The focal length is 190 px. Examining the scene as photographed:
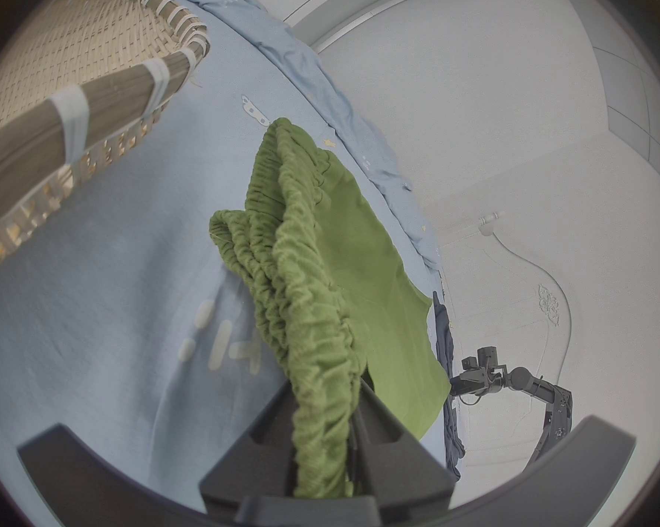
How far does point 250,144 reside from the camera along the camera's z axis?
0.536 ft

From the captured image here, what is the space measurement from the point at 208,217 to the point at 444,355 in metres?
0.714

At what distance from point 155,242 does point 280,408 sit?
0.316ft

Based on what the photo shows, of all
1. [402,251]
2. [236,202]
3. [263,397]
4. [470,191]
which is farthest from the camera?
[470,191]

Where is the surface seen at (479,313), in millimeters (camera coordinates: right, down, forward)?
(801, 259, 852)

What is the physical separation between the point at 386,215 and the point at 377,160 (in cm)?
17.2

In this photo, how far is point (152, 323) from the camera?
0.209 feet

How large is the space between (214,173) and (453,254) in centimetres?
138.0

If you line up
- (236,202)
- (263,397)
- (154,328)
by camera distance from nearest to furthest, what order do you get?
1. (154,328)
2. (263,397)
3. (236,202)

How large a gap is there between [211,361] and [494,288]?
1.245m

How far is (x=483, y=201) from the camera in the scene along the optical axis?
1.248m

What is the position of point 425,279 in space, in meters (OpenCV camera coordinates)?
(0.363, 0.058, 0.684)

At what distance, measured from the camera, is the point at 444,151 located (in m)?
1.301

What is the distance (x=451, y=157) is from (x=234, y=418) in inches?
74.50

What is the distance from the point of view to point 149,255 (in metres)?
0.072

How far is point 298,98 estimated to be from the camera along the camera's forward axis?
1.100 feet

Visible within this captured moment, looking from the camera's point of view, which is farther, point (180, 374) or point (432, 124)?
point (432, 124)

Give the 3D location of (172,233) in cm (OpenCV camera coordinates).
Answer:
(-8.5, -1.7, 8.5)

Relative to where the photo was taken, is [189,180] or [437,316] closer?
[189,180]

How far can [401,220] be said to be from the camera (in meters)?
0.630

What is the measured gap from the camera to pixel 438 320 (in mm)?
604

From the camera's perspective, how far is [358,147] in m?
0.475

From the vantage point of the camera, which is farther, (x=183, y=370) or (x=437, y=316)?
(x=437, y=316)
